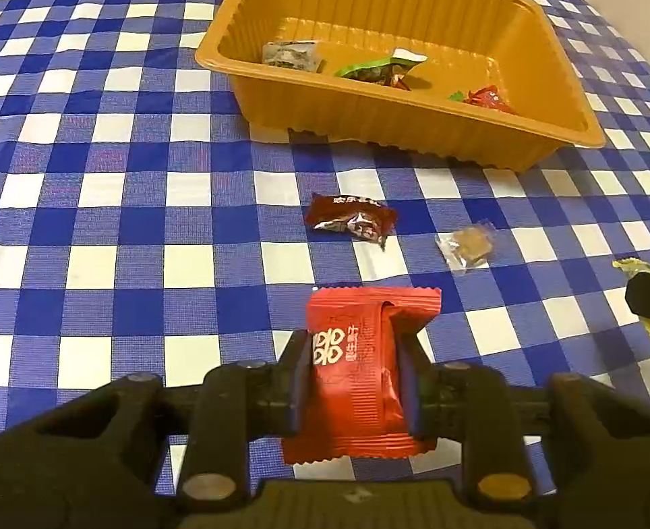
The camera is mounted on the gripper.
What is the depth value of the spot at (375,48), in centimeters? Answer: 42.6
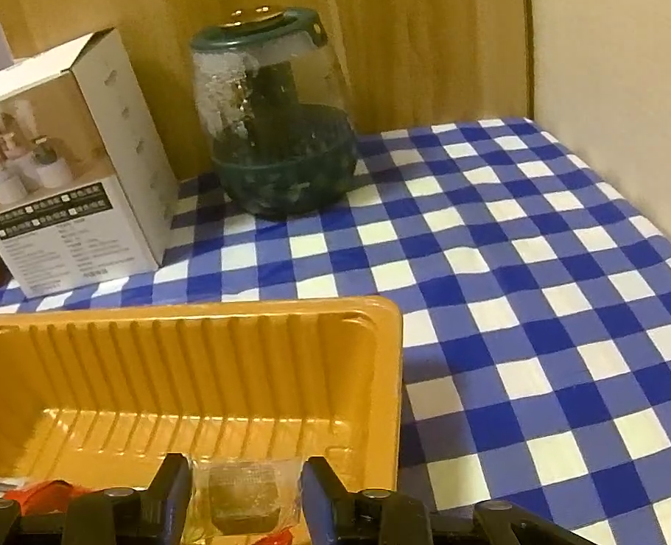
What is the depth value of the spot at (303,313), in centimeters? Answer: 27.5
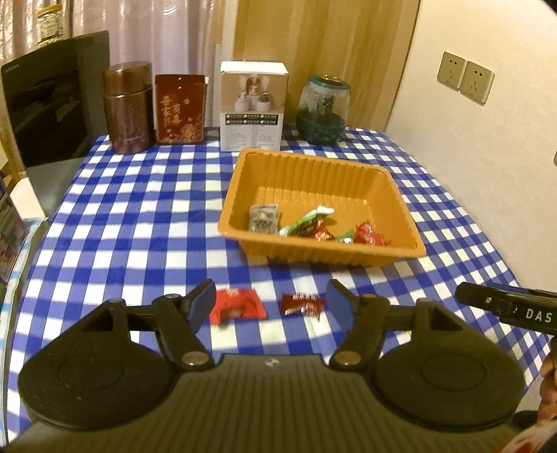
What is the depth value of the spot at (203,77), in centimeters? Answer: 45.8
